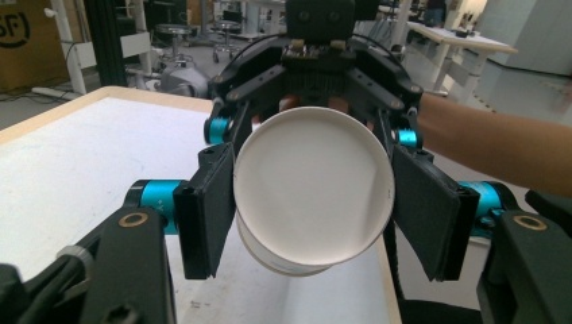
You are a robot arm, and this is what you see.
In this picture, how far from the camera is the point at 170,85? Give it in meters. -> 1.959 m, roughly.
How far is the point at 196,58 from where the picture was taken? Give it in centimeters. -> It's 321.9 cm away.
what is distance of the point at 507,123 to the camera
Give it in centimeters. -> I'd estimate 31.5 cm.
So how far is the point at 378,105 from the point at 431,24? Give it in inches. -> ~141.3 in
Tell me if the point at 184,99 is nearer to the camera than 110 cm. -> Yep
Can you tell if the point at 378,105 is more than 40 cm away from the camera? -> Nope
